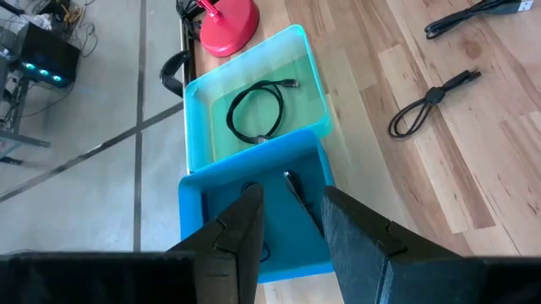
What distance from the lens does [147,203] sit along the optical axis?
6.285 ft

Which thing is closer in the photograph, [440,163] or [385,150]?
[440,163]

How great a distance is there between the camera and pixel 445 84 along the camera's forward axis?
35.9 centimetres

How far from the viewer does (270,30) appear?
0.56 m

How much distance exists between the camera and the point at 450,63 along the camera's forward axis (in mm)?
377

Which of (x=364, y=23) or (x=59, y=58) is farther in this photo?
(x=59, y=58)

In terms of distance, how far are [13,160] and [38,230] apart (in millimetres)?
1279

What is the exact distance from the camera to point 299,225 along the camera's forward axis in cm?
41.5

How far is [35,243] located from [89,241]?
0.85m

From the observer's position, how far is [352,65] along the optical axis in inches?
17.74

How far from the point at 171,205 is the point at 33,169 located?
229.2 centimetres

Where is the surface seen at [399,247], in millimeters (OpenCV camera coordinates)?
(28, 21, 61)

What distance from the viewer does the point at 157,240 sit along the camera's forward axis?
1770mm

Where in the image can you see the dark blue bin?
(286, 242)

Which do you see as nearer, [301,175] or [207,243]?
[207,243]

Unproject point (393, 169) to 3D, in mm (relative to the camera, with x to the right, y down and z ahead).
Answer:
(167, 20, 376)

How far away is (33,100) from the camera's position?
3.46 m

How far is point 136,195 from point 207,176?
5.868ft
